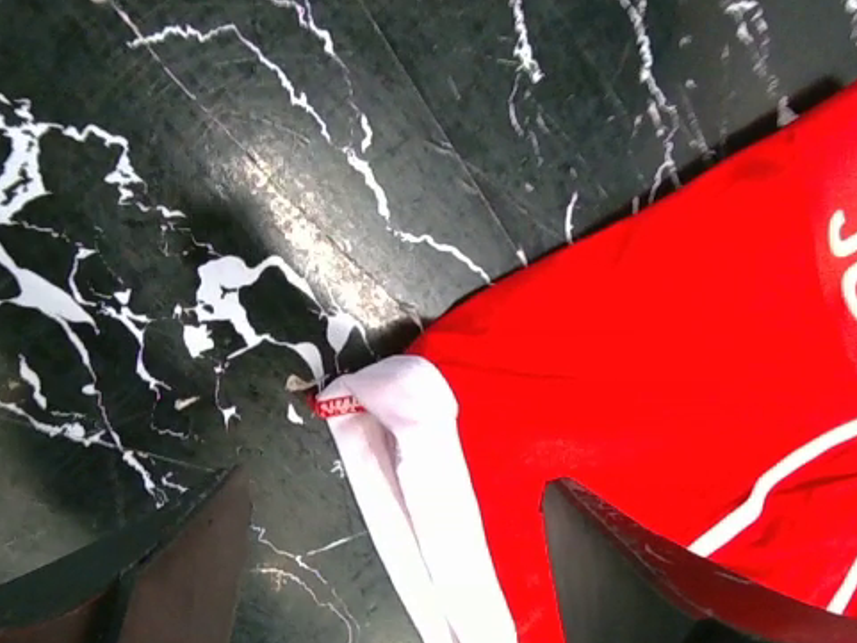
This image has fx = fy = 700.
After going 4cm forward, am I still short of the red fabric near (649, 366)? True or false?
True
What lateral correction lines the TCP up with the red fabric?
Right by 7.3cm
